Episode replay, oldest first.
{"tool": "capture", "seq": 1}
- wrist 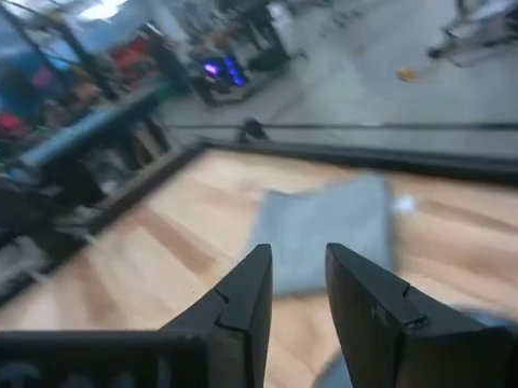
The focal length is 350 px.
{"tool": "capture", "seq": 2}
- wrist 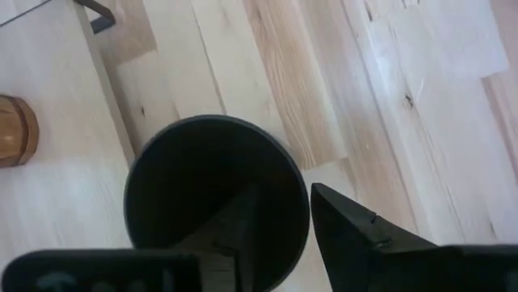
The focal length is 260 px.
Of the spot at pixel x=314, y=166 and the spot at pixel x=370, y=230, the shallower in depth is the spot at pixel x=370, y=230.
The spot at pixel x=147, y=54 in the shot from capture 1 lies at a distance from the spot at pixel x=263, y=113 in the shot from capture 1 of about 2.2 m.
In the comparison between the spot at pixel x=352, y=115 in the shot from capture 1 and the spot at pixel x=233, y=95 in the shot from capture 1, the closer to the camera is the spot at pixel x=352, y=115 in the shot from capture 1.
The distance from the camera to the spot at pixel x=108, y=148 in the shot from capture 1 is 1.1 m.
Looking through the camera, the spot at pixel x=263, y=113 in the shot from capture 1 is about 3.8 m away.
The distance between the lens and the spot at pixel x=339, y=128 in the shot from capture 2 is 0.2 m.
